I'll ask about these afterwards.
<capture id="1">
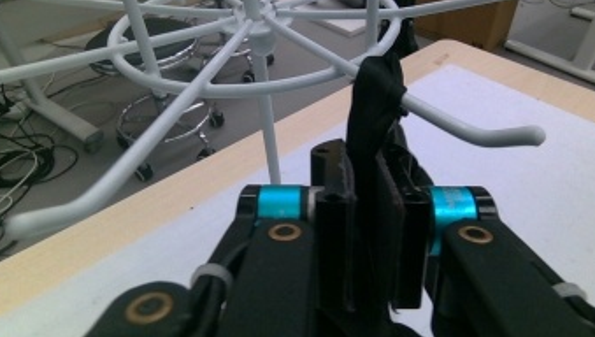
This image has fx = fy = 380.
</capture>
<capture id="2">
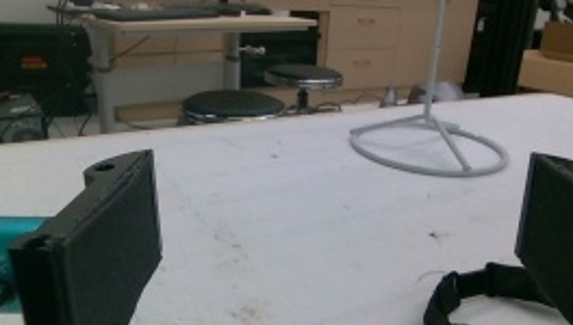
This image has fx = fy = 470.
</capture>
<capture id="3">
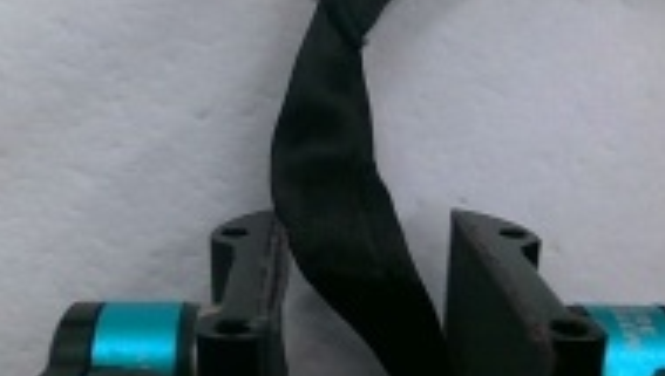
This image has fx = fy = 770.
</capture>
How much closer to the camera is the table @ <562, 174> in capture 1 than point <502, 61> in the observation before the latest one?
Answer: 114.8 centimeters
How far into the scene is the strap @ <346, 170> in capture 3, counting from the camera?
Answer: 9.3 centimeters
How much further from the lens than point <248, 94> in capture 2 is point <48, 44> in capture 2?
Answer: 67.7 centimeters
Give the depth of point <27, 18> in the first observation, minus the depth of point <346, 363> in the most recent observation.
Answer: 127.6 centimeters
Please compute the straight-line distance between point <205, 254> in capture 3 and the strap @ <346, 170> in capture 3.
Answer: 2.9 centimeters
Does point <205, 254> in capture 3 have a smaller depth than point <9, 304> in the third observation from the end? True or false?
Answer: true
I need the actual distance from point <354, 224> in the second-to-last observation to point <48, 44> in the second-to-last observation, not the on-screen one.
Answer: 231.2 centimeters
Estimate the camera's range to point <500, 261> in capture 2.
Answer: 25.3 centimeters
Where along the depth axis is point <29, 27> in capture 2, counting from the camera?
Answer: 218.1 centimeters
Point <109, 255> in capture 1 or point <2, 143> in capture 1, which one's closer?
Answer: point <109, 255> in capture 1
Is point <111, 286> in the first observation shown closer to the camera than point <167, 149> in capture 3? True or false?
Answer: false
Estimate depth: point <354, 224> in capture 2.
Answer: 28.3 centimeters
